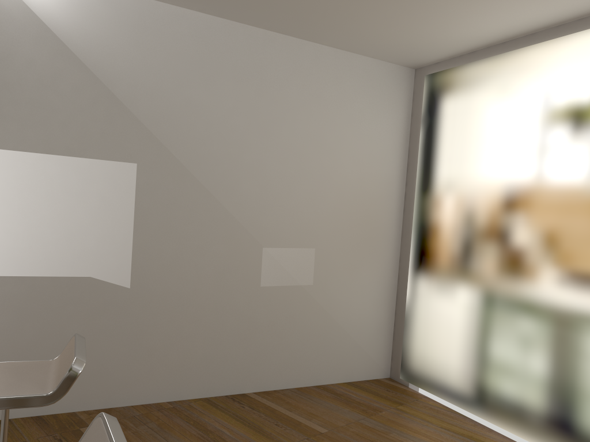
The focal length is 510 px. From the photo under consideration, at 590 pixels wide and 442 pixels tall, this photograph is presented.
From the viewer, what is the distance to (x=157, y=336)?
355cm

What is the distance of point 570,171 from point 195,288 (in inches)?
102

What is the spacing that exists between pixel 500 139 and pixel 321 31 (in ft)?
4.98

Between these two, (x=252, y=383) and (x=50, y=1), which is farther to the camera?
(x=252, y=383)

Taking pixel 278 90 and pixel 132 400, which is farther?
pixel 278 90

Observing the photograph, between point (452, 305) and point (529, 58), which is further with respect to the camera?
point (452, 305)

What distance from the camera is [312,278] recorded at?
413 cm

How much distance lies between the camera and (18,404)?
166cm

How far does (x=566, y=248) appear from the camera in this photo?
316cm

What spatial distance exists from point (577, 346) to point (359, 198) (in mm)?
1941

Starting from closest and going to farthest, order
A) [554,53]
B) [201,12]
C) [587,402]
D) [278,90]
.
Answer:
[587,402], [554,53], [201,12], [278,90]

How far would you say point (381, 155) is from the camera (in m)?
4.39

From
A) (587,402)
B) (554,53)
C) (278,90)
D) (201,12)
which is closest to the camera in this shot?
(587,402)

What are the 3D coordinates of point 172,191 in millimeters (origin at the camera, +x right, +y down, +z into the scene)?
(-851, -202, 3550)

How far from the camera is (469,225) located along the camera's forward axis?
3.84m

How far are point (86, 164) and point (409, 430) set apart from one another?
277cm

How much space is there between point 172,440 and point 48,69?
7.80ft

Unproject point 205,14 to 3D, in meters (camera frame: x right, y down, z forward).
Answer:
(-0.63, -1.45, 3.60)

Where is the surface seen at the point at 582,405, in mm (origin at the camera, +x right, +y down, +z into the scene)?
(1692, 1088, 3011)

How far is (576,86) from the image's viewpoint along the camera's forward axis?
10.4 ft

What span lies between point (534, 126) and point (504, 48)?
2.23 feet

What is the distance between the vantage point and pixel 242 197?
3800 millimetres

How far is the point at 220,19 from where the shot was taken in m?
3.65
